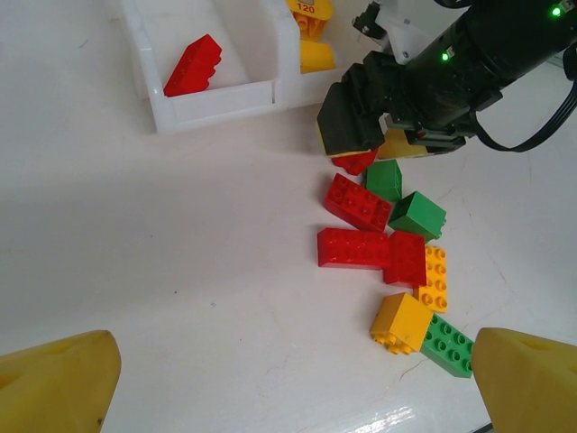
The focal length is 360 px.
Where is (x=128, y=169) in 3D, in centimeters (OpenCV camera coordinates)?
(-13.2, -3.9, 29.1)

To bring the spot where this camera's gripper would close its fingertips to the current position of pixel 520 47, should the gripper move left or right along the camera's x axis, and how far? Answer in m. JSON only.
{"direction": "right", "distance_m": 0.127}

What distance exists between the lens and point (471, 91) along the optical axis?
22.8 cm

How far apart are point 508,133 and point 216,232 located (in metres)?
0.408

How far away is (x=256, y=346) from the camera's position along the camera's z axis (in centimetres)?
27.8

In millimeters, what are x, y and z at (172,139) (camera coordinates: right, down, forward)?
(-102, -68, 311)

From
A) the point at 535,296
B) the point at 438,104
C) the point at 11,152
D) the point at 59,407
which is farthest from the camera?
the point at 535,296

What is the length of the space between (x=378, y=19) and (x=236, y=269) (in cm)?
23.3

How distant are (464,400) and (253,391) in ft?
0.648

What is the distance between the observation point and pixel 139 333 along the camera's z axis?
255mm

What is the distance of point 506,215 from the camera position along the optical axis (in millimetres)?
415

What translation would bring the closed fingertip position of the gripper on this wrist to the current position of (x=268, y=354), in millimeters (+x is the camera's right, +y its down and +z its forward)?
(-18, 74, 185)

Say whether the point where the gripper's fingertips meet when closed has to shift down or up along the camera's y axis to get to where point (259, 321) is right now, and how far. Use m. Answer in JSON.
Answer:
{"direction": "down", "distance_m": 0.050}

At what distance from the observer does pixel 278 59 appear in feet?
0.971

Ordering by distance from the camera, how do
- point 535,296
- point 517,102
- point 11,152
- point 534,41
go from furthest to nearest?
point 517,102 → point 535,296 → point 11,152 → point 534,41

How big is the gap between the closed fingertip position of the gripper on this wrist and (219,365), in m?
0.195

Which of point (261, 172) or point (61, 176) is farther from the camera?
point (261, 172)

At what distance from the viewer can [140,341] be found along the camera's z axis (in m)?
0.253

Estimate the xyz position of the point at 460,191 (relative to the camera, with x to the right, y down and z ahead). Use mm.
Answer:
(195, -28, 402)

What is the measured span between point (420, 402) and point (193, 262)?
230 mm

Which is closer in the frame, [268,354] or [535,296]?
[268,354]

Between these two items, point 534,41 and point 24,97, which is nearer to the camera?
point 534,41

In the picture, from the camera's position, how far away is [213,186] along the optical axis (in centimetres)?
30.9

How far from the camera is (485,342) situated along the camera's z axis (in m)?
0.088

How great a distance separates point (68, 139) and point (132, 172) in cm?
5.6

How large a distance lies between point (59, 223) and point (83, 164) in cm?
5.0

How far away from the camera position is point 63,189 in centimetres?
27.0
